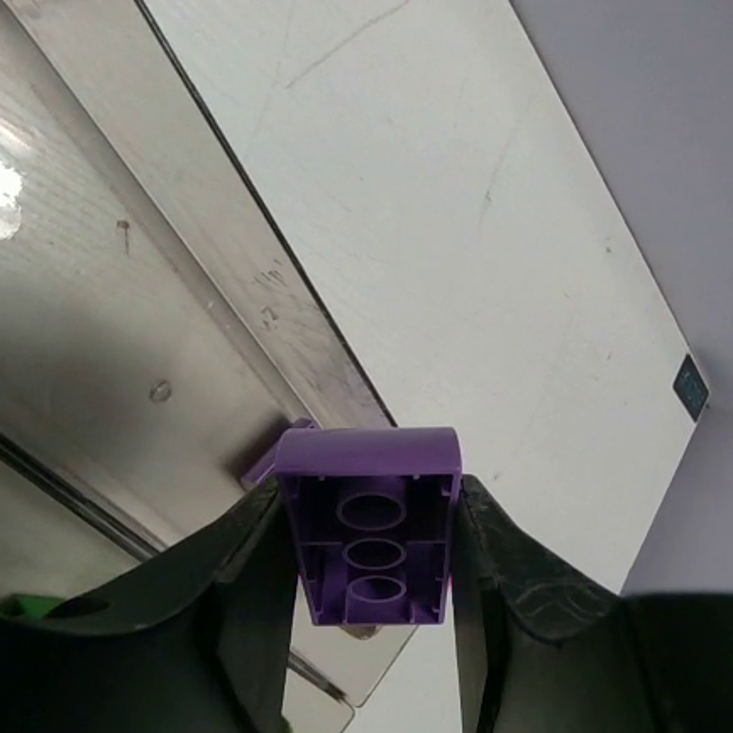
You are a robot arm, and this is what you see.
- Is the gap between the fingertips and the purple brick at column 369, row 495 smaller than 0.04 m?
(1) Yes
(2) No
- 1
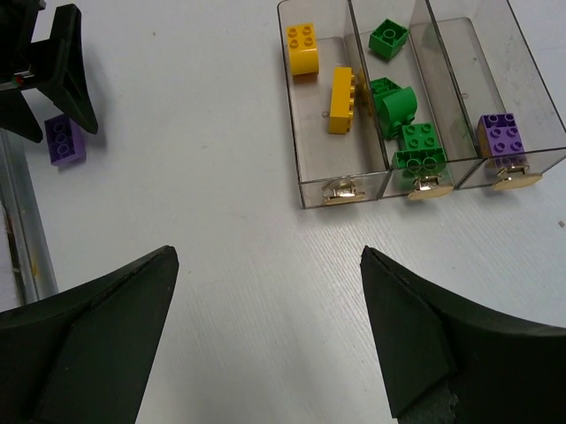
- Is the gap between the fingertips and the green brick at column 387, row 39 smaller than 0.3 m?
(1) Yes
(2) No
- 2
